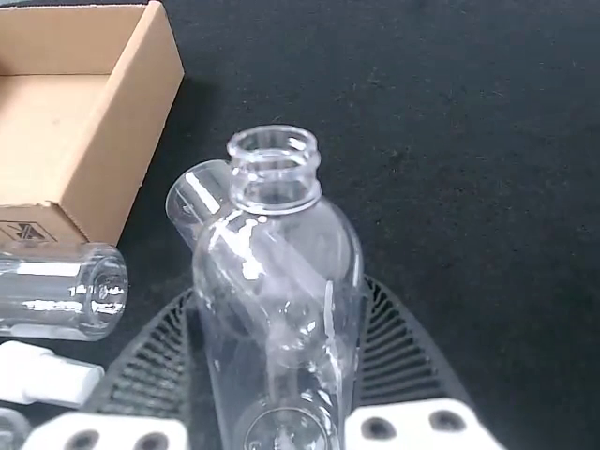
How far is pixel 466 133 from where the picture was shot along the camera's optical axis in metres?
0.228

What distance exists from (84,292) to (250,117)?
133 mm

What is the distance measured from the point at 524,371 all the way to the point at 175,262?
6.12 inches

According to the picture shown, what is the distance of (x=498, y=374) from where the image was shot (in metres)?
0.165

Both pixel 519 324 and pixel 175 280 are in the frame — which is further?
pixel 175 280

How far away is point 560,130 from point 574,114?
1.5cm

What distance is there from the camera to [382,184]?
216mm

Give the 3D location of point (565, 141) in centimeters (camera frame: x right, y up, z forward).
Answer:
(13.9, 4.0, 21.8)

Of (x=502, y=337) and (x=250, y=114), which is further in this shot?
(x=250, y=114)

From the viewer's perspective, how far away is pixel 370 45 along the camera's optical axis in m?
0.272

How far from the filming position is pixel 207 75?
27.2 cm

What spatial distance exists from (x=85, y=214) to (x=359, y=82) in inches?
6.61

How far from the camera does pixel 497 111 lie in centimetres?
23.3

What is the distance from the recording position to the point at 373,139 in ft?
0.762

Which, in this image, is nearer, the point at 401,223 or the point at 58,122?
the point at 401,223

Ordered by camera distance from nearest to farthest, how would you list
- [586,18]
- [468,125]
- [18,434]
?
1. [18,434]
2. [468,125]
3. [586,18]

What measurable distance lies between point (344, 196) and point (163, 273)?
0.314 feet

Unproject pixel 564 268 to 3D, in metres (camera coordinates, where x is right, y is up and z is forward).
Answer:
(0.116, -0.021, 0.184)

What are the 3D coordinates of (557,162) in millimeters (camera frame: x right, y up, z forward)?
(130, 28, 212)

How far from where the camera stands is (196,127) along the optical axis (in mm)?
249

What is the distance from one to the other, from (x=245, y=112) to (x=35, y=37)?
5.54 inches

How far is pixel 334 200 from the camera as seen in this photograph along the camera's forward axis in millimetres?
214

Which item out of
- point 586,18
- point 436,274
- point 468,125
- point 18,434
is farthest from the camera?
point 586,18
